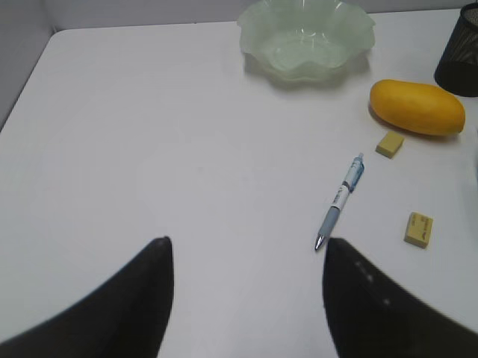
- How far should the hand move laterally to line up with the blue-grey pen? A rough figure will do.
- 4in right or so.
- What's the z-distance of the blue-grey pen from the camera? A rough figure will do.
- The blue-grey pen sits about 16in away.
